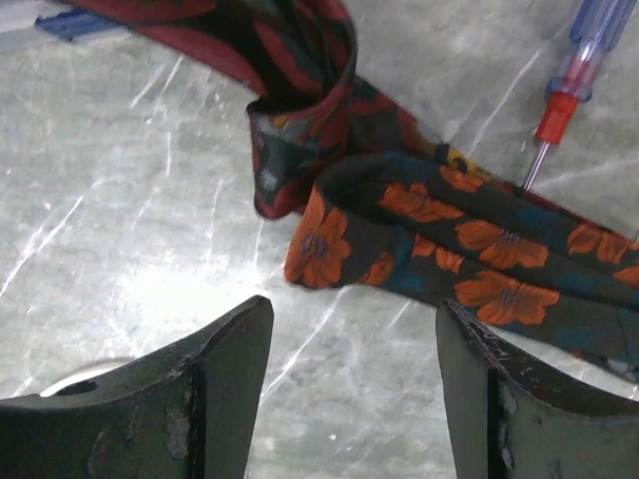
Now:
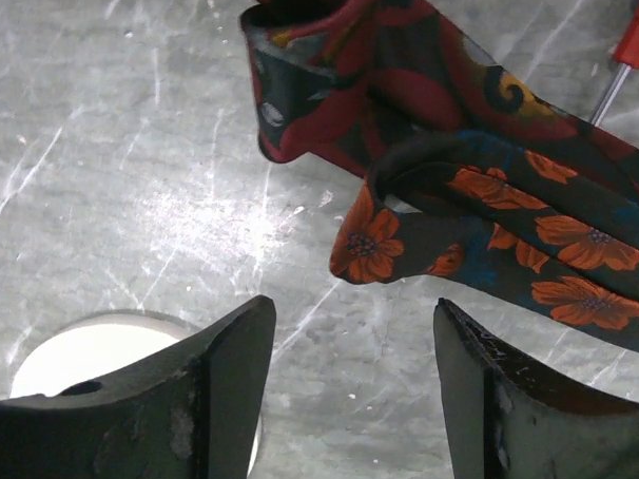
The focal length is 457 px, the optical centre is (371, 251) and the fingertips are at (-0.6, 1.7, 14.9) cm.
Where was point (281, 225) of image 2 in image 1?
[269, 276]
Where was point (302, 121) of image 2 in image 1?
[291, 185]
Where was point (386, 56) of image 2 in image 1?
[357, 137]
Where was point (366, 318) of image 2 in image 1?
[345, 359]
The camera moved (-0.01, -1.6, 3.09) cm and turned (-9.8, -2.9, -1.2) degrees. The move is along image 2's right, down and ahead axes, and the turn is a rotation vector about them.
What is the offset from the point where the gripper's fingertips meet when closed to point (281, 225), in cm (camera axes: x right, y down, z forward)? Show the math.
Match in image 1: (269, 276)
Lens distortion: small
Corrected for the turn = (269, 276) rotated by (9.8, 2.9, 1.2) degrees = (293, 196)
Parallax in y = 196 - 225 = -29 px
Pixels from centre = 196 - 251 = -55 px
Depth = (focal length * move down - pixels from centre * move ahead) / parallax = (457 * (-1.6) - (-55) * 3.09) / (-29) = (-731.2 - (-169.95)) / (-29) = -561.25 / (-29) = 19.4 cm
Right of the camera = (x - centre x) * depth / focal length = (281 - 371) * 19.4 / 457 = -3.8 cm
Down from the camera = (y - centre y) * depth / focal length = (225 - 251) * 19.4 / 457 = -1.1 cm
Offset = (right, down, depth) - fingertips = (-3.8, -1.1, 19.4) - (-0.6, 1.7, 14.9) = (-3.2, -2.8, 4.5) cm
If I closed now, would that point be between the fingertips? no
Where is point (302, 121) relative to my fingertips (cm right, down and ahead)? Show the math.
Match in image 1: (291, 185)
Lens distortion: small
Corrected for the turn = (291, 185) rotated by (9.8, 2.9, 1.2) degrees = (314, 102)
Parallax in y = 102 - 121 = -19 px
Pixels from centre = 102 - 251 = -149 px
Depth = (focal length * move down - pixels from centre * move ahead) / parallax = (457 * (-1.6) - (-149) * 3.09) / (-19) = (-731.2 - (-460.41)) / (-19) = -270.79 / (-19) = 14.3 cm
Right of the camera = (x - centre x) * depth / focal length = (302 - 371) * 14.3 / 457 = -2.2 cm
Down from the camera = (y - centre y) * depth / focal length = (121 - 251) * 14.3 / 457 = -4.1 cm
Offset = (right, down, depth) - fingertips = (-2.2, -4.1, 14.3) - (-0.6, 1.7, 14.9) = (-1.6, -5.8, -0.6) cm
If I closed now, would that point be between the fingertips? no
